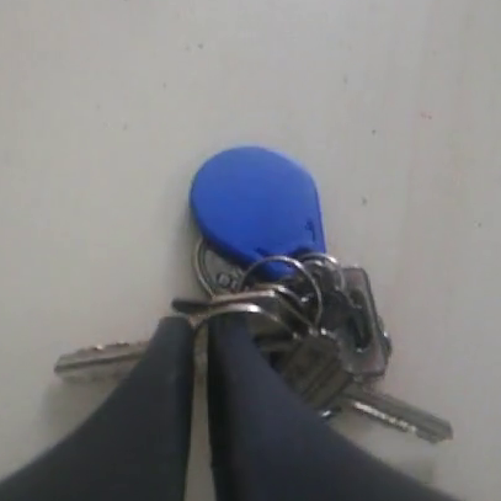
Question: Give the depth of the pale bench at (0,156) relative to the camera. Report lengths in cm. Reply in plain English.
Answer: Somewhere near 15.7 centimeters.

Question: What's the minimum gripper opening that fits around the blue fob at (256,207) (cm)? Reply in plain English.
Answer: I'd say 3.1 centimeters.

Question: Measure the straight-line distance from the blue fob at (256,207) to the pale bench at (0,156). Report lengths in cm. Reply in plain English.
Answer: That's roughly 6.8 centimeters.

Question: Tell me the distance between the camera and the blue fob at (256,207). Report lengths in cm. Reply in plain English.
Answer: The camera is 14.3 centimeters from the blue fob at (256,207).

